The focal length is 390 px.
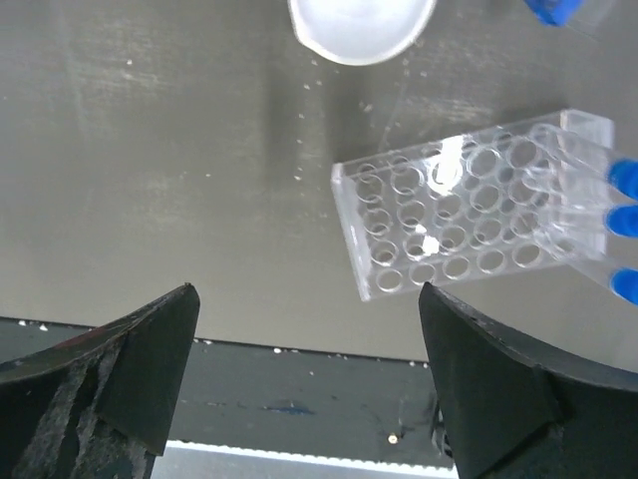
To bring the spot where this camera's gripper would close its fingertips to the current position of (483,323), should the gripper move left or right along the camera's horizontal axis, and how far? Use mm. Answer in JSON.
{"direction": "right", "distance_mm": 48}

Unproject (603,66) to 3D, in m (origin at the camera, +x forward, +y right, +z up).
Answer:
(0.197, 0.146, 0.090)

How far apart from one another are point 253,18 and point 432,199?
0.460ft

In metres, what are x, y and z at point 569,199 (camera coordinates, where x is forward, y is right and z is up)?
(0.229, 0.149, 0.026)

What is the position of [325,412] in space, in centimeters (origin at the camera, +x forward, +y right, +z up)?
(31.9, 0.5, -13.9)

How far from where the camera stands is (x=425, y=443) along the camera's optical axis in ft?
1.070

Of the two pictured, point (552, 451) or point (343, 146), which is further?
point (343, 146)

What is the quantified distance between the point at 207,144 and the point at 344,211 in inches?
3.59

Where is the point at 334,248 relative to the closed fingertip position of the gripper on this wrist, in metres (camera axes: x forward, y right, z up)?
(0.107, 0.014, 0.016)

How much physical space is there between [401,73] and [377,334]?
0.175 meters

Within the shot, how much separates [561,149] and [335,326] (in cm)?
18.1

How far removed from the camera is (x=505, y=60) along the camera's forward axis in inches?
7.85

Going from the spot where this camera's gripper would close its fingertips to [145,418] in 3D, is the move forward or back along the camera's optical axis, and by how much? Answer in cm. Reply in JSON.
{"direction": "back", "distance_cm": 4.6}

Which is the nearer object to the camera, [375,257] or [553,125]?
[553,125]

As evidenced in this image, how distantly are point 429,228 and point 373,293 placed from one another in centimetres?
6.0

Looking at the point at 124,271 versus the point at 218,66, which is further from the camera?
the point at 124,271

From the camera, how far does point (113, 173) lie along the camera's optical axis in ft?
0.799

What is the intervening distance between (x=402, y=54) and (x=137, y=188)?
177 millimetres

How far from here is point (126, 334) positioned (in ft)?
0.309

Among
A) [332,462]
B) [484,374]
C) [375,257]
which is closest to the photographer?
[484,374]

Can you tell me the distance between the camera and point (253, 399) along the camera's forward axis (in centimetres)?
31.9

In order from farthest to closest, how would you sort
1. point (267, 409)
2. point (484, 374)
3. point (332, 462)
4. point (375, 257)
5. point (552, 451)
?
point (332, 462), point (267, 409), point (375, 257), point (484, 374), point (552, 451)

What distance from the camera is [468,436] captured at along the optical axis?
0.106 m

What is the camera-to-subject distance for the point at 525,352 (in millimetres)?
86

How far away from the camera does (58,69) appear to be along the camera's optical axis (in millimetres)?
218

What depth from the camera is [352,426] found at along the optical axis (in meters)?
0.324

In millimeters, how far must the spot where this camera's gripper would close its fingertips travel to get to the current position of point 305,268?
116
